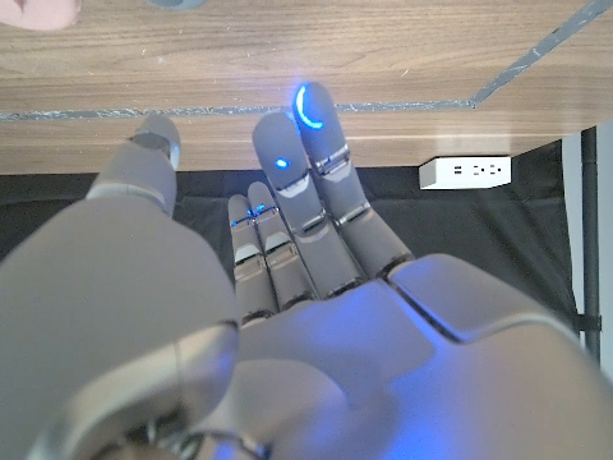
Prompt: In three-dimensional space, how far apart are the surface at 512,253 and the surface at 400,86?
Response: About 47.8 cm.

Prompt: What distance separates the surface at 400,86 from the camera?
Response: About 29.1 cm.

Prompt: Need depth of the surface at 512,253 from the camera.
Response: About 59.8 cm.

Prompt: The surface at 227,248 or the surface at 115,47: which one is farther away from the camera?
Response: The surface at 227,248.

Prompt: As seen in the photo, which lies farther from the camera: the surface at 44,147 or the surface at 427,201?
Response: The surface at 427,201.

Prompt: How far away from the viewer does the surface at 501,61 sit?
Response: About 26.2 cm.

